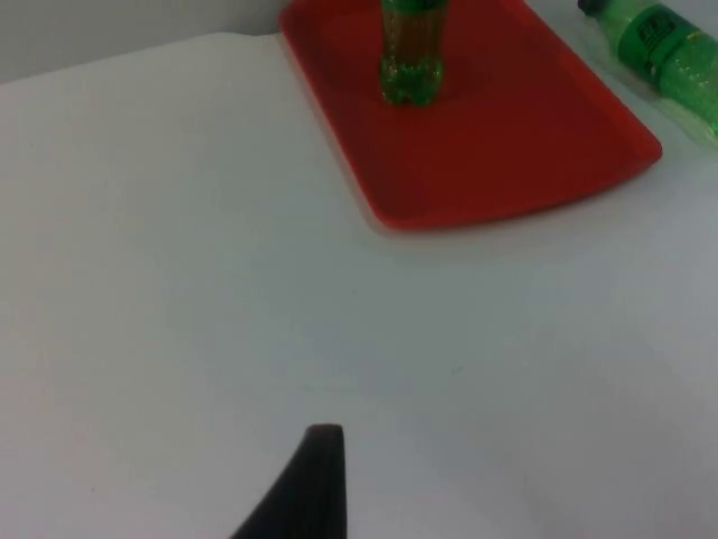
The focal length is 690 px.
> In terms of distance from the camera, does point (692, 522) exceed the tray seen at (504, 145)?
no
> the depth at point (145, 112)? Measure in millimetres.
Approximately 639 millimetres.
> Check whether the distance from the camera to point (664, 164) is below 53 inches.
yes
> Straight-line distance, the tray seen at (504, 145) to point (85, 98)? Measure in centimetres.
Around 39.1 centimetres.
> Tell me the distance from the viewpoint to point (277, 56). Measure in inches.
27.5 inches, roughly.
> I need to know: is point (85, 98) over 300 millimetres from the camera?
yes
